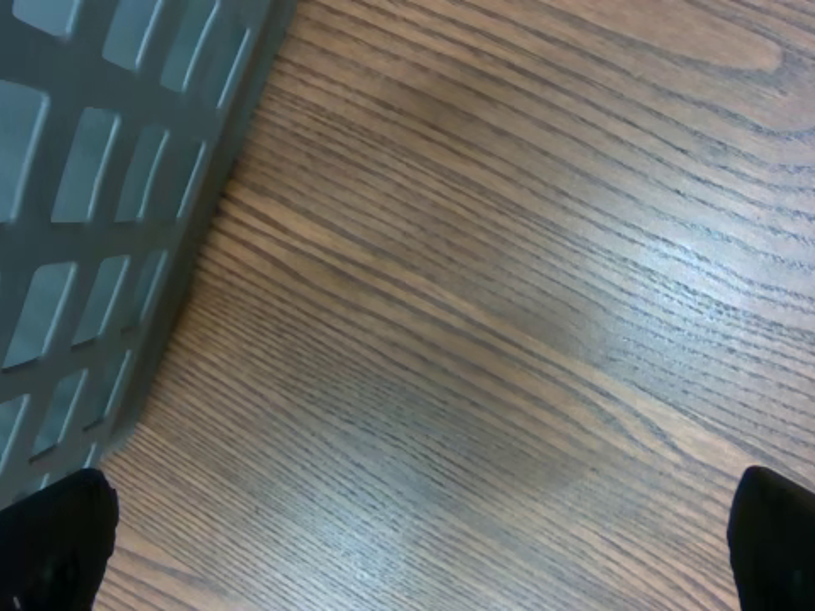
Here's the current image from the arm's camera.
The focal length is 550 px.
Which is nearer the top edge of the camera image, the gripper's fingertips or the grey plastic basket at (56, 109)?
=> The grey plastic basket at (56, 109) is closer to the top edge than the gripper's fingertips.
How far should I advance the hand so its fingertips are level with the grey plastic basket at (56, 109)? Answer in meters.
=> The gripper's remaining advance to be level with the grey plastic basket at (56, 109) is 0.043 meters.
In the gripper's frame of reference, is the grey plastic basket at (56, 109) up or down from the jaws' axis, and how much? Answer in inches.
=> The gripper's vertical error to the grey plastic basket at (56, 109), expressed in its own frame, is 2.4 inches up.
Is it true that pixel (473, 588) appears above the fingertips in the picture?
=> No.
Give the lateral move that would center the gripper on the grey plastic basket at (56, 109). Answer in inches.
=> Measured left/right from the fingertips, the grey plastic basket at (56, 109) sits 2.7 inches left.
